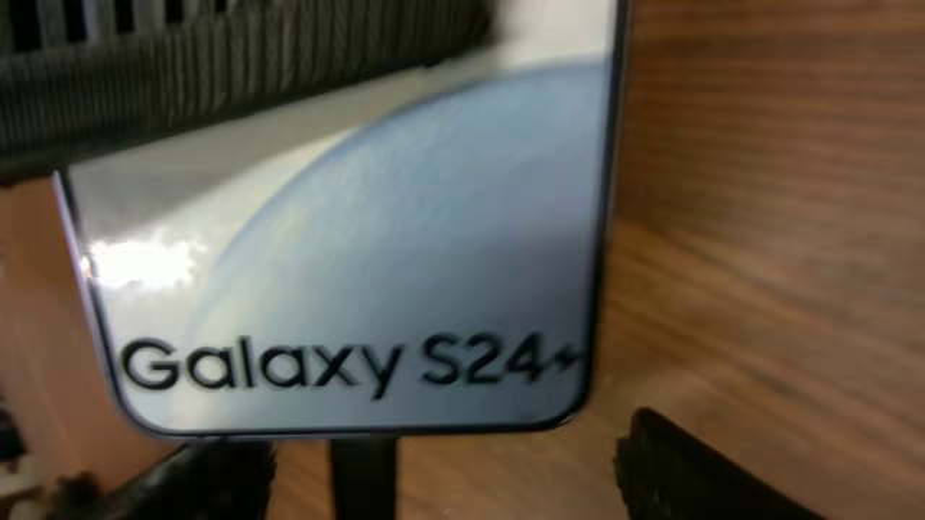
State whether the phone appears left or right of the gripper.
left
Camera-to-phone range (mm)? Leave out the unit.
65
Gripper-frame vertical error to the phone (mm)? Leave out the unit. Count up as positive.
+45
